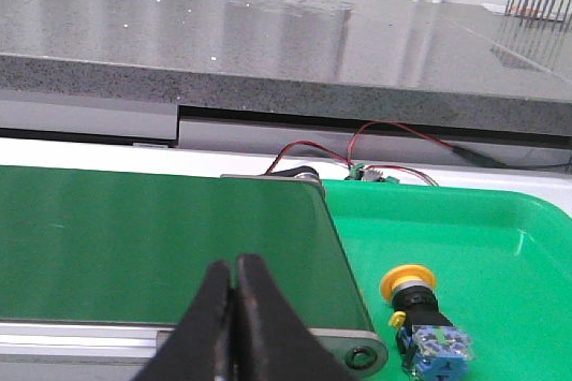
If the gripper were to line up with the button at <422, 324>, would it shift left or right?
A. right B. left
A
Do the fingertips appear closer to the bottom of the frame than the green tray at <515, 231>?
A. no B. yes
B
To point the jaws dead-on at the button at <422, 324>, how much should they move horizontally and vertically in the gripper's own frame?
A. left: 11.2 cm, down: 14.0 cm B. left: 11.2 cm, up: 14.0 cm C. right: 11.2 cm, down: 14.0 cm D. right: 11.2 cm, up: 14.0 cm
C
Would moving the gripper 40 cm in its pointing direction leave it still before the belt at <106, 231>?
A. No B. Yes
A
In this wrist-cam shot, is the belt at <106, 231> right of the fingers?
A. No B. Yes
A
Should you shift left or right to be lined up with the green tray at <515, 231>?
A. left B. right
B
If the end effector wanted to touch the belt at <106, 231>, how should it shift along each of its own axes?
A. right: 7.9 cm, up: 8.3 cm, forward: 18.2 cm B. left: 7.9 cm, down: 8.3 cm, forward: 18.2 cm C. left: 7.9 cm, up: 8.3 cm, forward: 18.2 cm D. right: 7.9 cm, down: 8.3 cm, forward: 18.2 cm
B
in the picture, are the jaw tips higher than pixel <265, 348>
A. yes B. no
A
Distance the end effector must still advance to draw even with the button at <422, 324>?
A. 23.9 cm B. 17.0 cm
B
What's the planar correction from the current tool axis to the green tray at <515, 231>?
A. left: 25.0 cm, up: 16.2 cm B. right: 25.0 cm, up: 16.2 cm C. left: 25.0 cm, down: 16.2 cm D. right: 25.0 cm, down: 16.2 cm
D
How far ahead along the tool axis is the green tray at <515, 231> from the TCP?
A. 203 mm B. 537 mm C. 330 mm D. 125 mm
C
